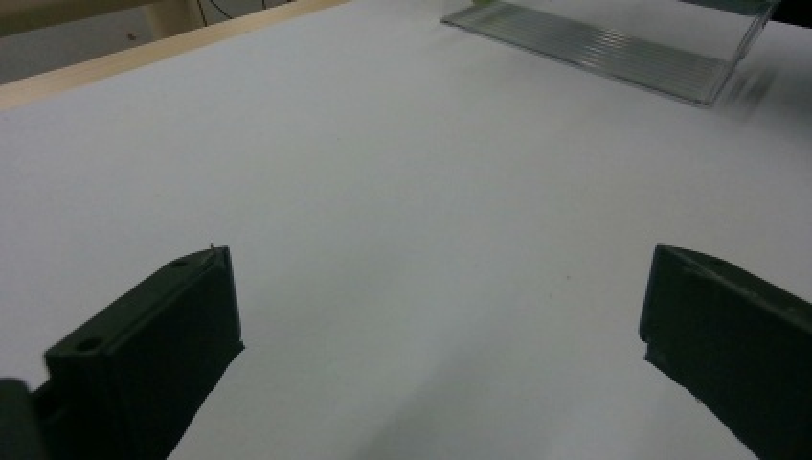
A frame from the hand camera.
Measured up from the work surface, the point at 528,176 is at 0.0 in.
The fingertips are 2.8 in off the work surface.
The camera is 6.2 in above the work surface.
